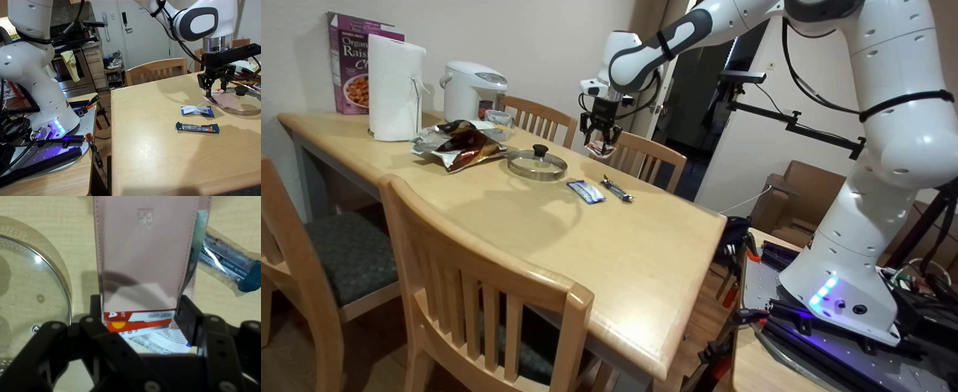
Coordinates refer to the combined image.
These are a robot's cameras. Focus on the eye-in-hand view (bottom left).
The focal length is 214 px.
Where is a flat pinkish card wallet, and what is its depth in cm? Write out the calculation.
Location: (146, 249)
Edges: (97, 264), (197, 260)
Size in the image = √((197 - 97)² + (264 - 260)²) = 100 px
Physical size ≈ 7.0 cm
Distance from the camera = focal length × physical size / size in the image = 214 × 7.0 / 100 = 15.0 cm
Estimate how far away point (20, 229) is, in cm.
28.4
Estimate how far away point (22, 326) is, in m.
0.316
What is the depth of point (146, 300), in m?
0.155
